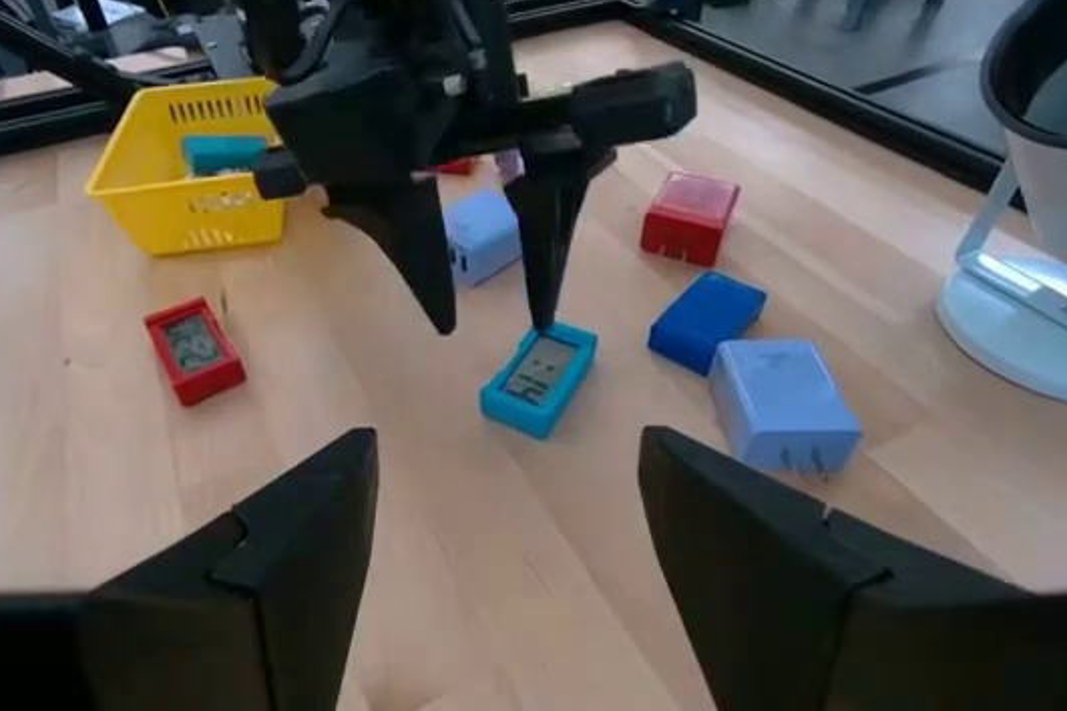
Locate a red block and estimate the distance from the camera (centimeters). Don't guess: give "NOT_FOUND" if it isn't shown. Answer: (690, 213), 38.1cm
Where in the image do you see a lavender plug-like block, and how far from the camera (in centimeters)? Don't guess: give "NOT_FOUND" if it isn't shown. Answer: (784, 402), 27.7cm
